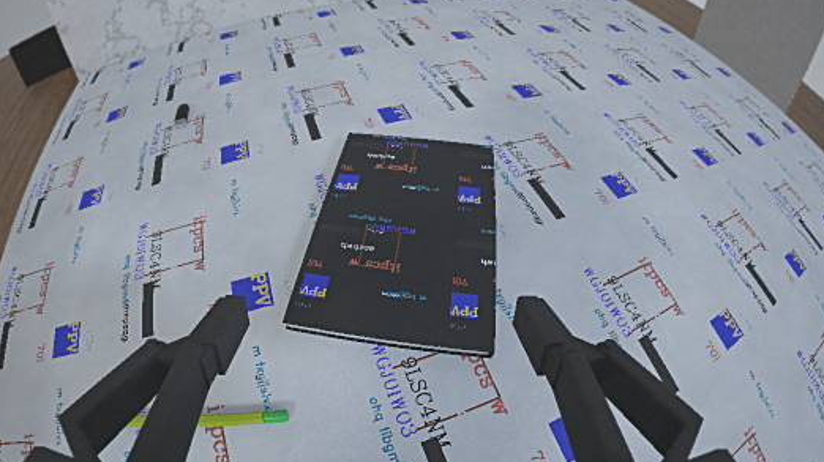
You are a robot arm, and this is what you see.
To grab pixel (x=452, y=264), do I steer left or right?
right
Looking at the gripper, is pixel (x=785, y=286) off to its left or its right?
right
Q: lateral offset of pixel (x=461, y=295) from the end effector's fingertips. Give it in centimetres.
right 5.1
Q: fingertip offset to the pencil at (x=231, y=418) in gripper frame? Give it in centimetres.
left 8.5, down 8.7, forward 1.9
